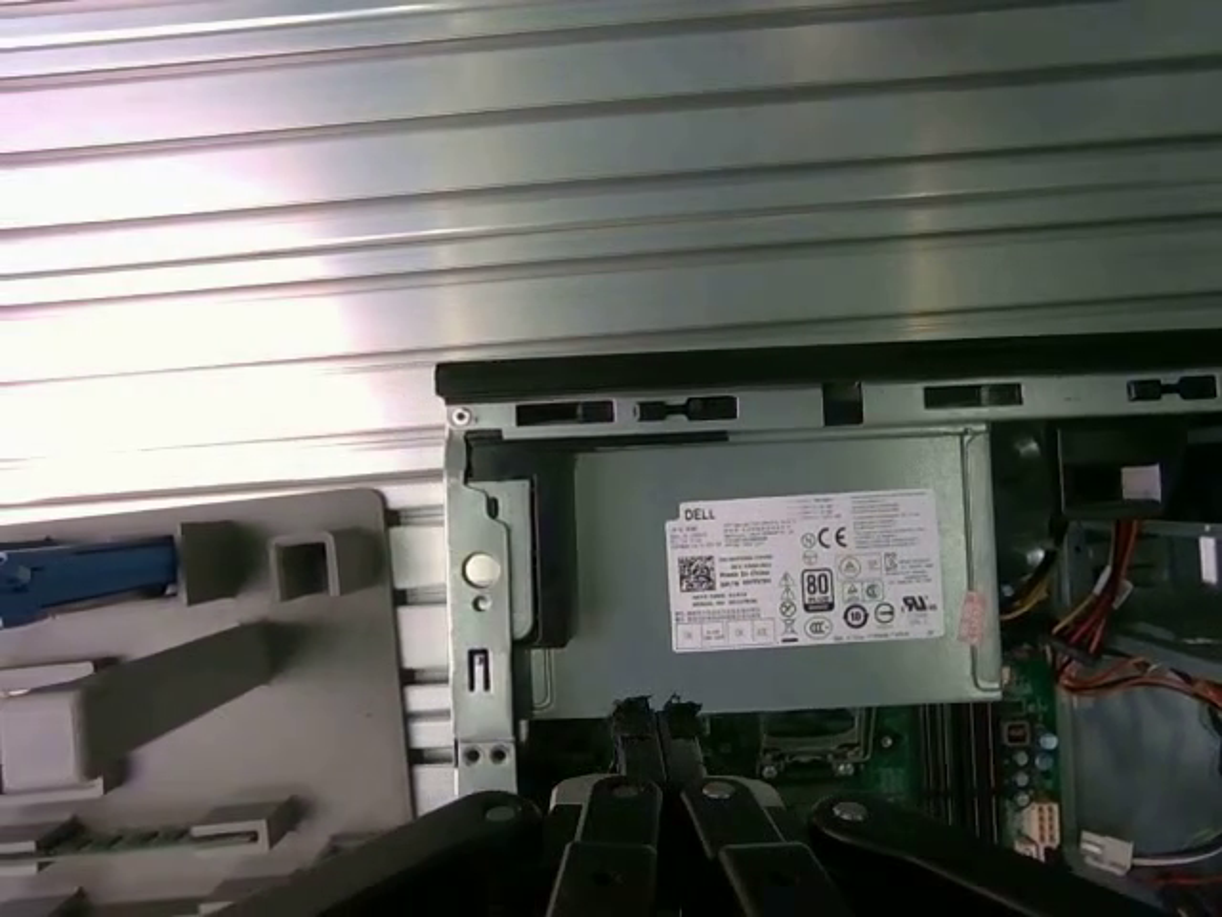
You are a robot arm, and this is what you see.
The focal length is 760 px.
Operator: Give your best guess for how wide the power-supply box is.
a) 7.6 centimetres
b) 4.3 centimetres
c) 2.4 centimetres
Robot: a
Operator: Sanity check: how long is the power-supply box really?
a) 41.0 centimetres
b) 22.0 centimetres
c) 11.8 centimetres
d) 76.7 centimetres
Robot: c
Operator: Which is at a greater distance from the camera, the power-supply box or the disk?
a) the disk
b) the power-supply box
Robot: a
